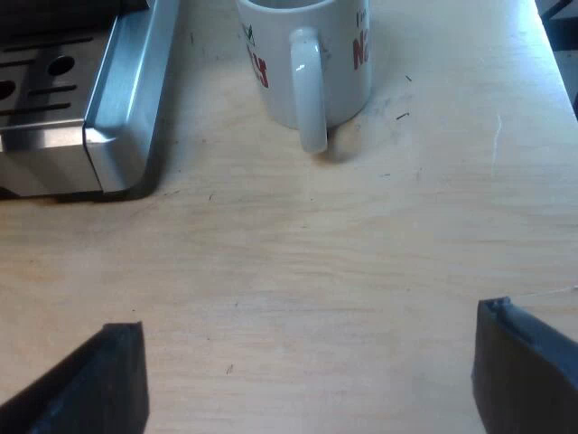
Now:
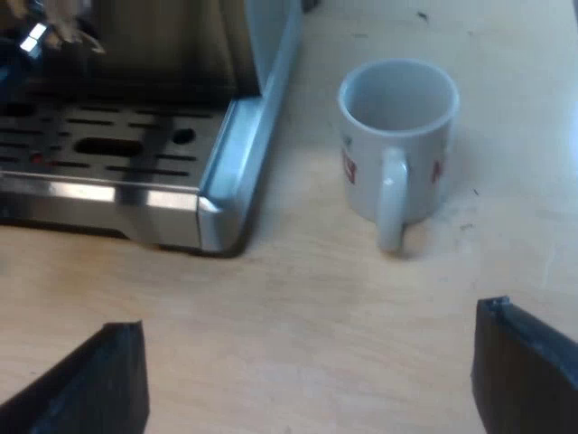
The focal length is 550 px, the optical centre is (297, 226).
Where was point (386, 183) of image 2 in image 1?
[298, 70]
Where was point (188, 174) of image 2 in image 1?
[69, 106]
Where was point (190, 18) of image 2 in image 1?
out of view
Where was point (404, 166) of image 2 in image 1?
[315, 47]
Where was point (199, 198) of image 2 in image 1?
[85, 130]
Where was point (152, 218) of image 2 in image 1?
[34, 163]
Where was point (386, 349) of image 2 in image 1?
[331, 261]
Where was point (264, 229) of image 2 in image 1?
[177, 159]
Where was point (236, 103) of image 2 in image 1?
[118, 20]
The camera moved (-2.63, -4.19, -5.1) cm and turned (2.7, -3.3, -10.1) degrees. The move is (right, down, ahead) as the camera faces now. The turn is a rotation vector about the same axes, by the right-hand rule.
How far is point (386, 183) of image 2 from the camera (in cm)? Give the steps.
Match in image 1: (298, 70)
Lens distortion: small
With the camera's turn undone = (298, 70) rotated by (-2.7, 3.3, 10.1) degrees = (354, 102)
Disparity in y = 102 - 183 = -81 px
Pixels from centre = 102 - 226 = -124 px
Depth = (focal length * move down - pixels from centre * move ahead) / disparity = (550 * (-4.19) - (-124) * (-5.1)) / (-81) = (-2304.5 - 632.4) / (-81) = -2936.9 / (-81) = 36.3 cm
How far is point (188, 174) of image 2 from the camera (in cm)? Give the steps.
Match in image 1: (69, 106)
Lens distortion: small
With the camera's turn undone = (69, 106) rotated by (-2.7, 3.3, 10.1) degrees = (129, 101)
Disparity in y = 101 - 174 = -73 px
Pixels from centre = 101 - 226 = -125 px
Depth = (focal length * move down - pixels from centre * move ahead) / disparity = (550 * (-4.19) - (-125) * (-5.1)) / (-73) = (-2304.5 - 637.5) / (-73) = -2942 / (-73) = 40.3 cm
